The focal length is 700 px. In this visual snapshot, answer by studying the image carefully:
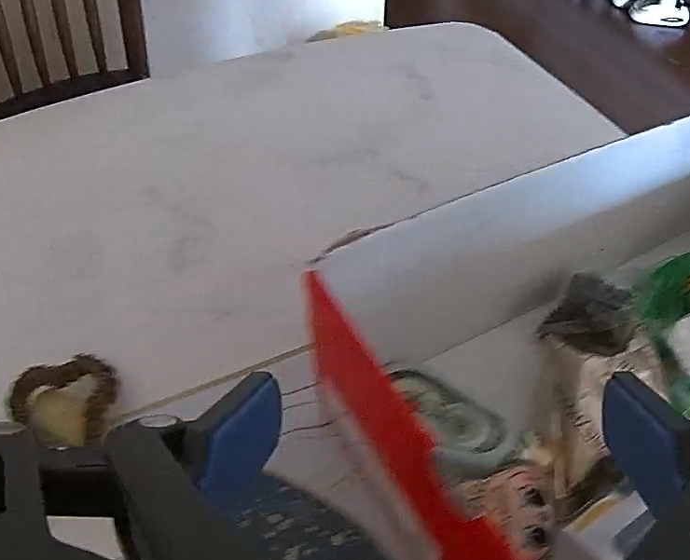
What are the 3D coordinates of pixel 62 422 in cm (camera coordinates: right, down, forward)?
(-14.7, 7.5, 33.6)

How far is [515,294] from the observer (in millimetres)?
376

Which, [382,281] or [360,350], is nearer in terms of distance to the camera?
[360,350]

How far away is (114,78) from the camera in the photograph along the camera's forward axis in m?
1.134

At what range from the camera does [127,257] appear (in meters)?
0.430

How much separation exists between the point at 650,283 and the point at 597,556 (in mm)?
179

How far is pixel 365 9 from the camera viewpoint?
4.621 ft

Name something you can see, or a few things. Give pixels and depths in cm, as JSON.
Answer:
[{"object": "brown heart-shaped wreath", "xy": [64, 399], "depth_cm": 34.4}]

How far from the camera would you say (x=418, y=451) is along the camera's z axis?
0.241m

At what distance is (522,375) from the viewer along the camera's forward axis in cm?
36.9

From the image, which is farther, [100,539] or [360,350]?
[100,539]

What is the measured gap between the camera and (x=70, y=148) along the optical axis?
497 millimetres

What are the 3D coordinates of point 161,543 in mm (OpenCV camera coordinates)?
(-21, 30, 74)

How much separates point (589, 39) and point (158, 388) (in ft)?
6.773

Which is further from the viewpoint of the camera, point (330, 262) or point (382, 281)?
point (382, 281)

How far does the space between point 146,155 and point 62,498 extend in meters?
0.430

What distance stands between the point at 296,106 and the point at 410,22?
1.707 meters

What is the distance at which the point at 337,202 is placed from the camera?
18.17 inches
